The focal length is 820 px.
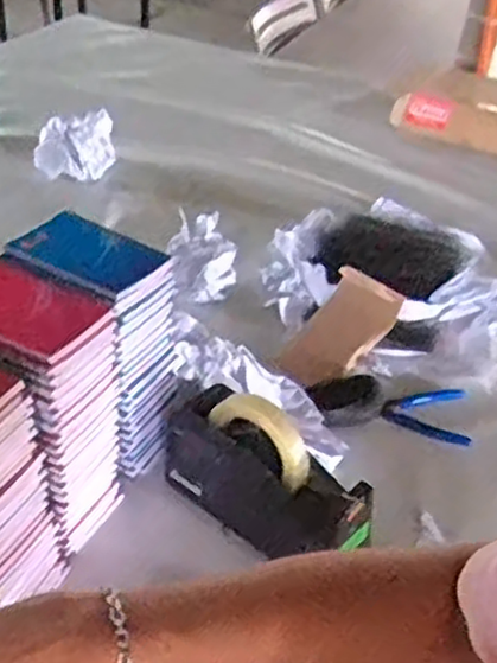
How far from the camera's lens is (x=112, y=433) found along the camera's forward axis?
0.725 metres

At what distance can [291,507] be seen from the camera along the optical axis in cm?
70.9

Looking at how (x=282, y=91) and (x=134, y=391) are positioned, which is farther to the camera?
(x=282, y=91)

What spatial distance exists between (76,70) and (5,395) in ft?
4.217

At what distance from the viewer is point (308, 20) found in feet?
7.278

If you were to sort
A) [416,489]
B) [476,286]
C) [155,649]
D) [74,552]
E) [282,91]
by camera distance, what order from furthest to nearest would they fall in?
1. [282,91]
2. [476,286]
3. [416,489]
4. [74,552]
5. [155,649]

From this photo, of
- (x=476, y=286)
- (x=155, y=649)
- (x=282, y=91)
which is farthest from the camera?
(x=282, y=91)

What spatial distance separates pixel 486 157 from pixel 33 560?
3.502ft

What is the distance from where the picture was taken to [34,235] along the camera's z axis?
750mm

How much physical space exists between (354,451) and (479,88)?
0.919 metres

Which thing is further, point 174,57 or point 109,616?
point 174,57

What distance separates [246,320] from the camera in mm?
999

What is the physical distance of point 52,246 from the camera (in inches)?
28.76

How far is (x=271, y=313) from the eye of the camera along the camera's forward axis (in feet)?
3.232

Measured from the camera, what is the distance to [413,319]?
1.007m

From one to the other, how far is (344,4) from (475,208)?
1233 mm

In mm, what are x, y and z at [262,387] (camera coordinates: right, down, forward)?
(15, 60, 855)

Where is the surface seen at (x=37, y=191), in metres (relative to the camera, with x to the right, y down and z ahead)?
(-0.302, -0.197, 1.192)

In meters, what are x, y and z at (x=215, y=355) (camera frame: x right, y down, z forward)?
(-0.034, 0.026, 0.841)

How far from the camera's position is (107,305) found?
668 mm

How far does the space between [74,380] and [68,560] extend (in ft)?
0.584

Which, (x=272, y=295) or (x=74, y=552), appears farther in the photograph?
(x=272, y=295)

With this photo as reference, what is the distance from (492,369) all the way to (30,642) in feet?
2.381
